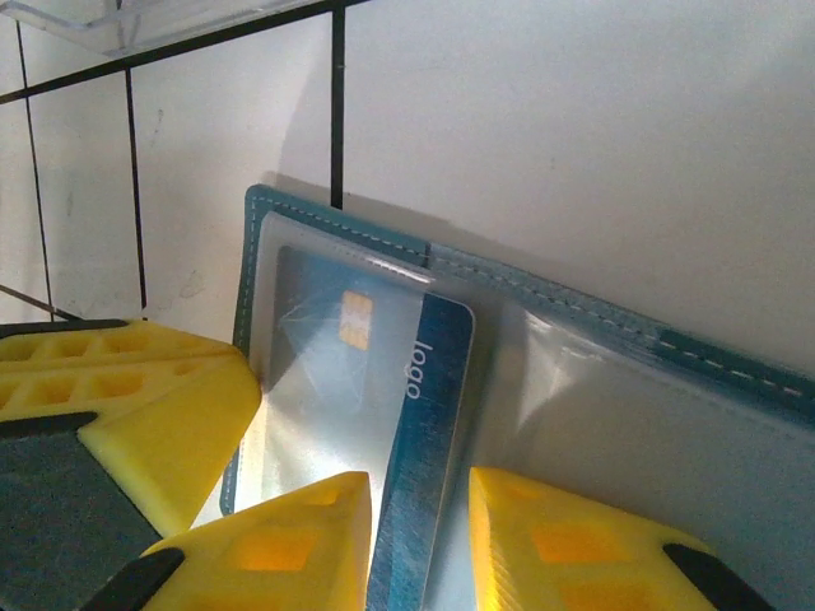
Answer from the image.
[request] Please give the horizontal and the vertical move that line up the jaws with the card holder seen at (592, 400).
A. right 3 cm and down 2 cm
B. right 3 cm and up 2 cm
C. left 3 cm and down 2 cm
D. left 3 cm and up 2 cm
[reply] B
